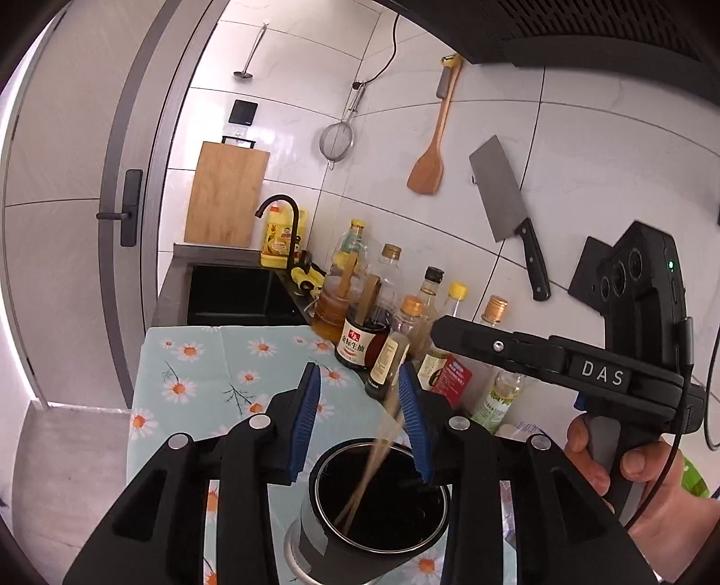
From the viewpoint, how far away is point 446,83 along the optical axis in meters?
0.45

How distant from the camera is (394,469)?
20.5cm

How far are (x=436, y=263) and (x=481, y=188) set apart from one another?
0.17 m

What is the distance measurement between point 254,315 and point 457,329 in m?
0.98

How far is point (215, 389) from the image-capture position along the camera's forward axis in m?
0.39

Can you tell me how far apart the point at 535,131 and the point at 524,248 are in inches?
8.38

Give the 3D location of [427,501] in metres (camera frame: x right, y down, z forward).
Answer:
(0.055, 0.167, 0.183)

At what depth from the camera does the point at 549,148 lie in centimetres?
32.0

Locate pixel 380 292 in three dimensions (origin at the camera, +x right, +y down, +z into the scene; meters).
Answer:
(0.035, -0.016, 0.522)

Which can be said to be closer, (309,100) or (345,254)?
(345,254)

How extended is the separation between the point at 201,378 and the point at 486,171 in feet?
2.00

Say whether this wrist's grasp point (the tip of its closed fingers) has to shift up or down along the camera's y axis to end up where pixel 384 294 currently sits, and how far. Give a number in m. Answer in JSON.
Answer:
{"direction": "up", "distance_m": 0.048}

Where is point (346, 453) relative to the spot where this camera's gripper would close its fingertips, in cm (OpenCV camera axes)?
(-1.2, 8.5, 6.4)

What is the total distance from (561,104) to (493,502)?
533 mm

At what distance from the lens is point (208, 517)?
0.669 ft

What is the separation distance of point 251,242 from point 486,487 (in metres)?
1.05

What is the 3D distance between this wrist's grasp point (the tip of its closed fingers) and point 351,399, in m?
0.37

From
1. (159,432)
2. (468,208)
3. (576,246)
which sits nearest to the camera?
(159,432)

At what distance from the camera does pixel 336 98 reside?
2.805 feet

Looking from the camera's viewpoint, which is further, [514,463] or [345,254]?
[345,254]

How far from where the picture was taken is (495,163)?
39.4cm

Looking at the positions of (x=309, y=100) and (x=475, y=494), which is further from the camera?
(x=309, y=100)

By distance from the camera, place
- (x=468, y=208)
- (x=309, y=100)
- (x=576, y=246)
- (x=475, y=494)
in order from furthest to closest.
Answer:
(x=309, y=100) → (x=468, y=208) → (x=576, y=246) → (x=475, y=494)

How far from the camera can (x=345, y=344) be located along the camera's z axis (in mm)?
559

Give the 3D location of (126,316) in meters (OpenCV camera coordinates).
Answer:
(-0.960, 0.063, 0.833)

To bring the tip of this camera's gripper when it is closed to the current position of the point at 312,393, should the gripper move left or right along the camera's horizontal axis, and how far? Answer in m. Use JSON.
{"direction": "left", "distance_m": 0.019}

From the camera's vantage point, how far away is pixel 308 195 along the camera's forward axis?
101.0 cm
